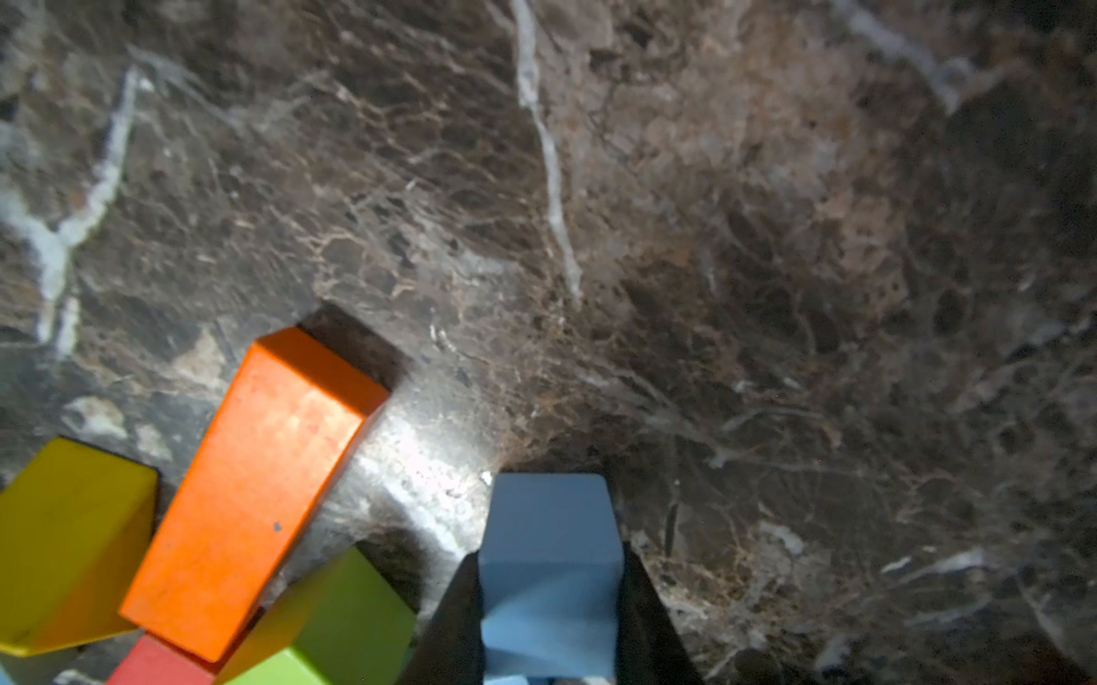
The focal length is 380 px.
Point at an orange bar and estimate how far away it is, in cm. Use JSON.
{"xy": [255, 474], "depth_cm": 9.1}
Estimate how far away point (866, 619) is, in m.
0.12
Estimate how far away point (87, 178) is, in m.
0.09
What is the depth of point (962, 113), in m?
0.08
